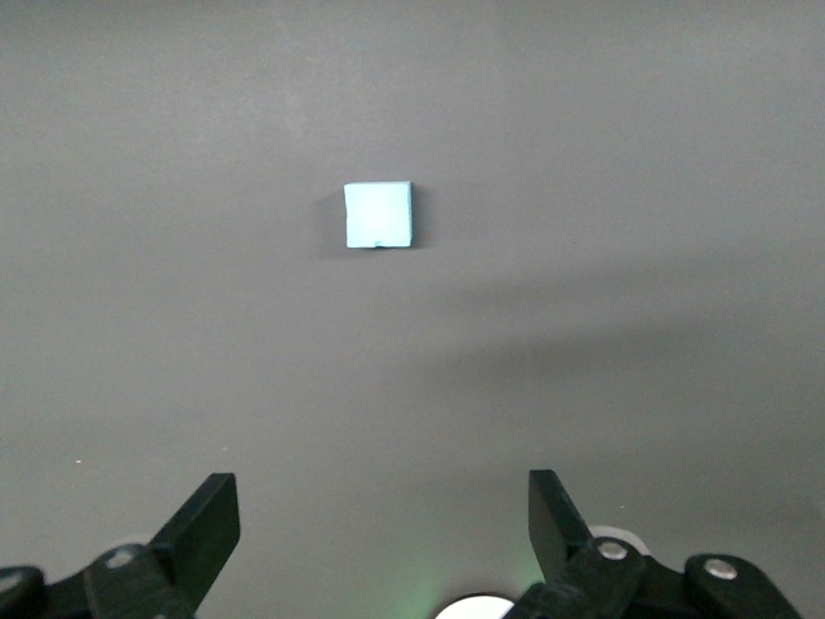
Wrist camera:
The estimated width of the light blue block at (379, 206) is 2.4 inches.
The camera sees the light blue block at (379, 206) at a depth of 19.0 inches.
